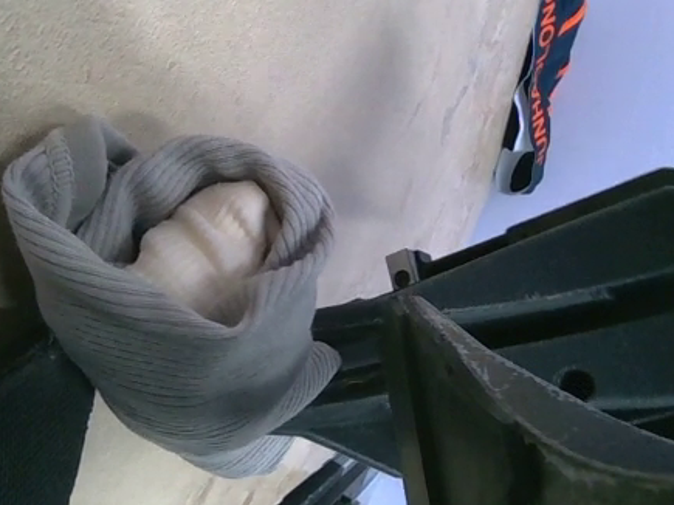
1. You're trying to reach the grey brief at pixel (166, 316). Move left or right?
Left.
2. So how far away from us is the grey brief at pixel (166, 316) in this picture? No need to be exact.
Approx. 10 cm.
